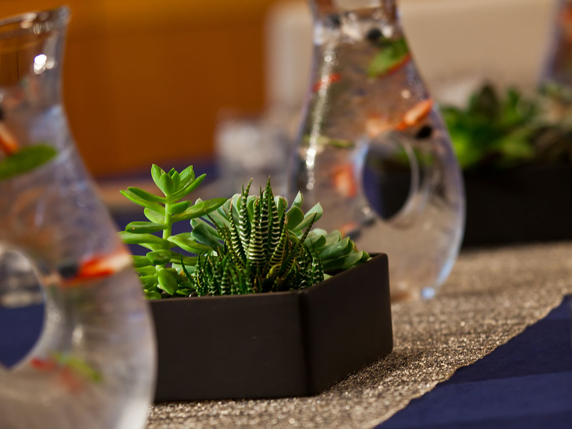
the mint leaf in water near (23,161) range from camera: 35.7 in.
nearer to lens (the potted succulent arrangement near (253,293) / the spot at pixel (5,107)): The spot at pixel (5,107).
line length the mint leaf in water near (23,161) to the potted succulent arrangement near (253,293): 7.7 in.
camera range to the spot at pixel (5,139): 35.6 in.
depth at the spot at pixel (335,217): 51.4 in.
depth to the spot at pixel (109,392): 35.5 in.
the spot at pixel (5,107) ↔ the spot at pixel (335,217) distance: 17.2 in.
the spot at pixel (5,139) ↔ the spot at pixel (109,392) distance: 5.5 in.
